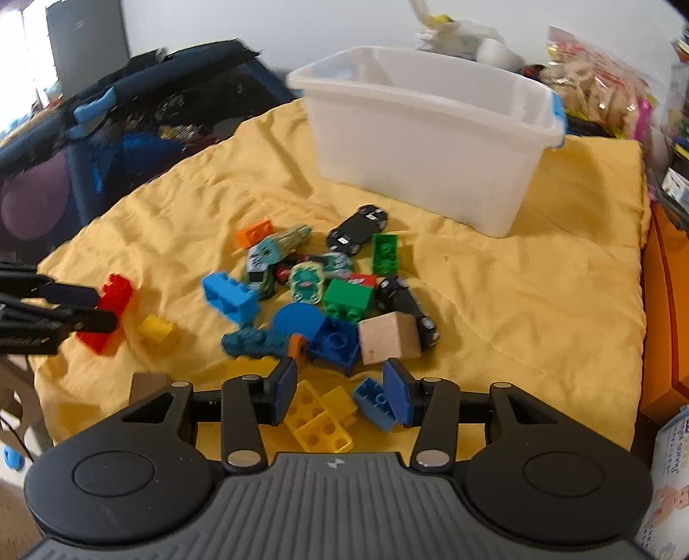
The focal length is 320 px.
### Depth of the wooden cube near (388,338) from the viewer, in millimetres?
Looks like 194 mm.

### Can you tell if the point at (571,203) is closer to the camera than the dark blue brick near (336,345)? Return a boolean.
false

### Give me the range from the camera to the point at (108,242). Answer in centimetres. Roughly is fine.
That's 30 cm.

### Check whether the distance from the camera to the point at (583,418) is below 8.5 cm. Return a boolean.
false

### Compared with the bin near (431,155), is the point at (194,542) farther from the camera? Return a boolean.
false

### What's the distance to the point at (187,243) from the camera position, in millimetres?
Estimated at 300 mm.

